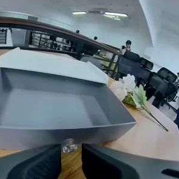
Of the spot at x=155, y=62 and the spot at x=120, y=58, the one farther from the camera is the spot at x=155, y=62.
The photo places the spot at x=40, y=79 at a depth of 0.19 m.
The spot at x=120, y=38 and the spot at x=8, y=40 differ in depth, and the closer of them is the spot at x=8, y=40.
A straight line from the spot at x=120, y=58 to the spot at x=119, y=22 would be 4.52 m long.
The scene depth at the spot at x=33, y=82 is 0.19 m.
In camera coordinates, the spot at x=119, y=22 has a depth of 4.75 m.
